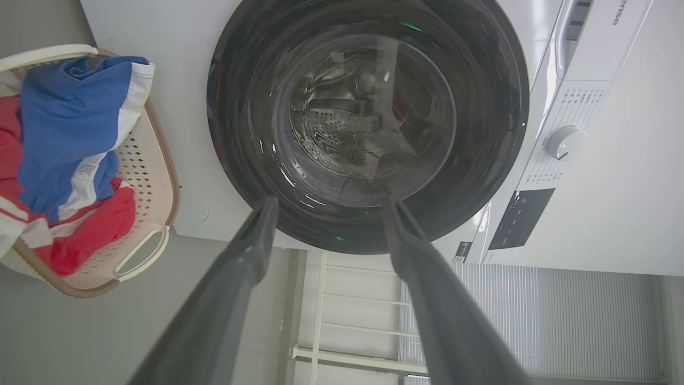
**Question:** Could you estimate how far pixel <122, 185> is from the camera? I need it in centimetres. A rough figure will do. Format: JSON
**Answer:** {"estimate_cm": 45}

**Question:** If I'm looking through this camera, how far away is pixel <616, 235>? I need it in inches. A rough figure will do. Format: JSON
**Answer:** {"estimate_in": 22}

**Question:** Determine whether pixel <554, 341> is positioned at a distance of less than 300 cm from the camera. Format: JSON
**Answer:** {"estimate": true}

